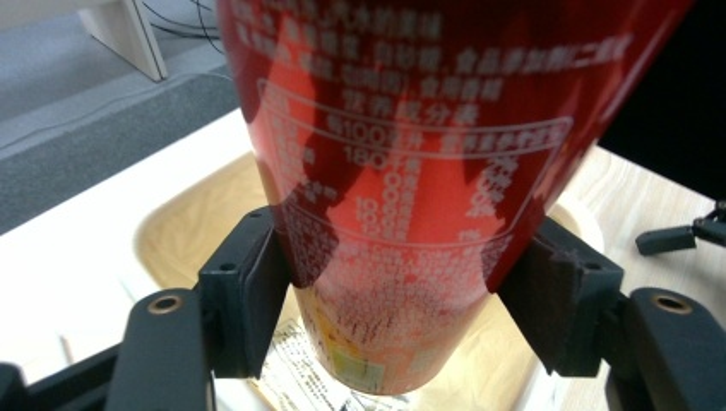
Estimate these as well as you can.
What's the z-distance of the spot at (62, 189) from the camera? Give it in mm.
1135

Which is at a greater distance from the camera, the spot at (684, 264) or the spot at (76, 338)?
spot at (684, 264)

Order the spot at (199, 67) and the spot at (0, 142) by distance to the camera: which is closest?
spot at (0, 142)

Determine the distance from the spot at (76, 338) to the spot at (586, 362). Give it in mm.
311

